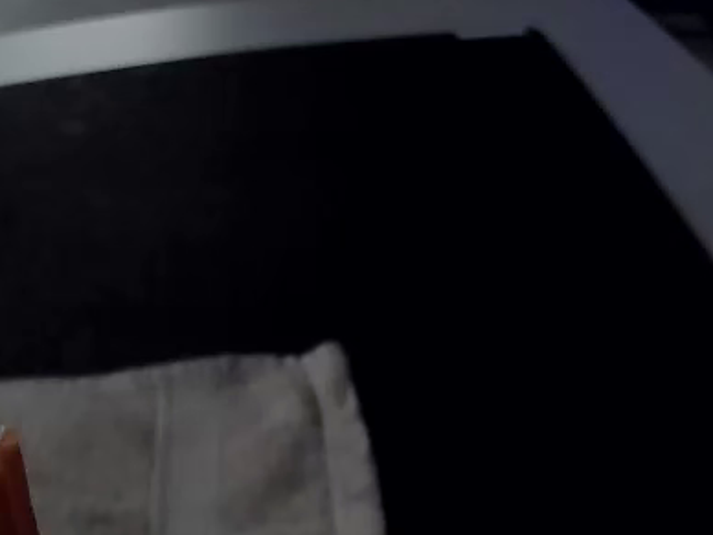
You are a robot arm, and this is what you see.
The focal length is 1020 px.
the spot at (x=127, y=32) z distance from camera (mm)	1040
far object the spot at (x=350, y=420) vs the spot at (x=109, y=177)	spot at (x=109, y=177)
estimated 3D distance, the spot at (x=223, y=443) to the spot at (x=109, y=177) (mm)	322
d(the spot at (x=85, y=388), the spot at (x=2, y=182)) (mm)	295
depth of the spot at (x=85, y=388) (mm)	461
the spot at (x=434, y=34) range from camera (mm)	917
